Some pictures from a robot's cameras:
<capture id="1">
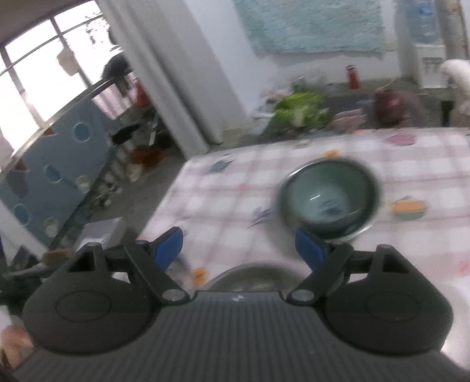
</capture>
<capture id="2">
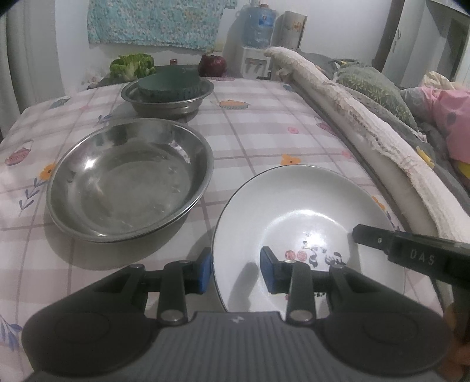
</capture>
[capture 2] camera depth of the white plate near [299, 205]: 21 cm.
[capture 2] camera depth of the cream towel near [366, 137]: 37 cm.
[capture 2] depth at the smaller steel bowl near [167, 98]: 30 cm.
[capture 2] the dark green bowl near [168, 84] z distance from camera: 33 cm.
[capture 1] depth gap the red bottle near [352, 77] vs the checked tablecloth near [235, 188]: 100 cm.
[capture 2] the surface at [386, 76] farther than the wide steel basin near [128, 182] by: 158 cm.
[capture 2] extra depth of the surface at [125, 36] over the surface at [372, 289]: 129 cm.
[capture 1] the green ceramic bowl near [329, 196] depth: 34 cm.
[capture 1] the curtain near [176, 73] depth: 150 cm.
